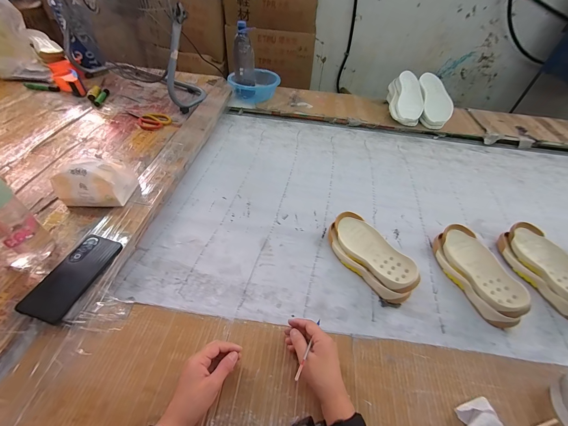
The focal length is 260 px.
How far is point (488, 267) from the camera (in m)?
0.53
